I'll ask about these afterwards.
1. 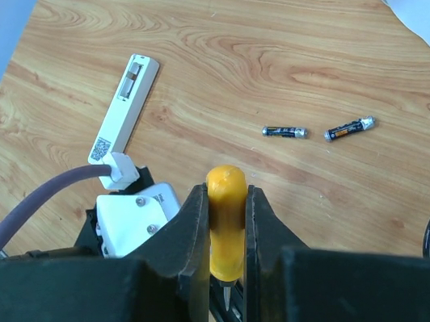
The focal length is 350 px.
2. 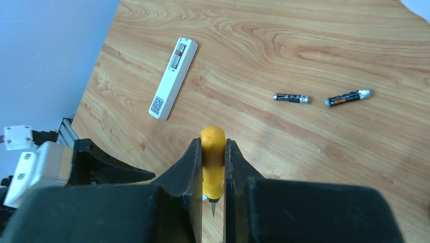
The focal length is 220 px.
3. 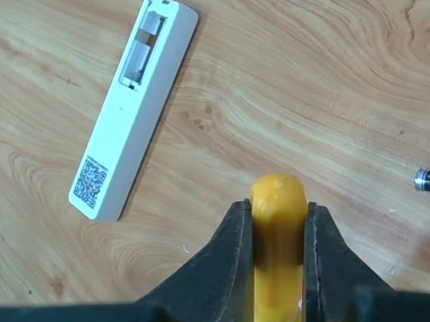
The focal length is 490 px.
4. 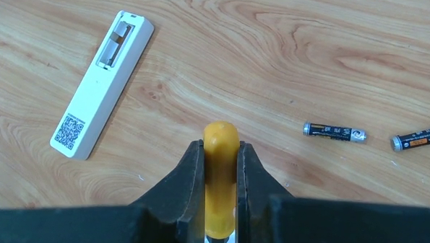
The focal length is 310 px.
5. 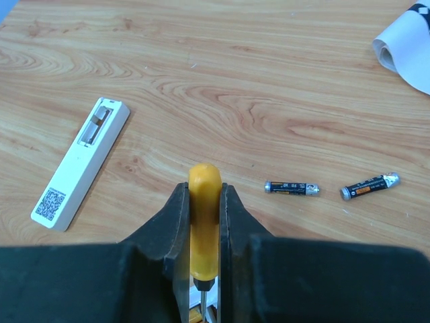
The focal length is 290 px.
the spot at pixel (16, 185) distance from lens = 330 millimetres
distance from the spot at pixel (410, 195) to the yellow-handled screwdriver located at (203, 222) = 176 millimetres
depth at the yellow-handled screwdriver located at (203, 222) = 134 millimetres
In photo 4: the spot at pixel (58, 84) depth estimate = 339 millimetres
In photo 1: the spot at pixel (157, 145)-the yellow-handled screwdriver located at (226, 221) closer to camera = the yellow-handled screwdriver located at (226, 221)
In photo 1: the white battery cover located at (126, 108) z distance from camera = 423 millimetres
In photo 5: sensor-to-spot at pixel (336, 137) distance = 256 millimetres
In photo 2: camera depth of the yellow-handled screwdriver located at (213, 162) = 131 millimetres
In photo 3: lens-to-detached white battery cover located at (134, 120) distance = 313 millimetres
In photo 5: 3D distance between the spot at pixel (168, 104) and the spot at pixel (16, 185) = 205 millimetres
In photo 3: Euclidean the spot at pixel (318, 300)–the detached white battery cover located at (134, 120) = 251 millimetres
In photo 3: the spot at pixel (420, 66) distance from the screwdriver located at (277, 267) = 138 millimetres
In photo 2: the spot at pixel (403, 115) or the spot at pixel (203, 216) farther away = the spot at pixel (203, 216)
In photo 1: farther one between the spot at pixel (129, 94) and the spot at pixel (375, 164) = the spot at pixel (129, 94)
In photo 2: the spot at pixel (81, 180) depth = 257 millimetres
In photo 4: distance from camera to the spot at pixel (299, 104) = 242 millimetres
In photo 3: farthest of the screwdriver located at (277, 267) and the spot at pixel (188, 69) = the spot at pixel (188, 69)
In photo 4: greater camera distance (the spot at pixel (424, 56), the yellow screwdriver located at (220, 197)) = the spot at pixel (424, 56)
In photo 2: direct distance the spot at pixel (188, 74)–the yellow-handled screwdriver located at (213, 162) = 279 millimetres
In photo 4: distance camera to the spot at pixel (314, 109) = 237 millimetres
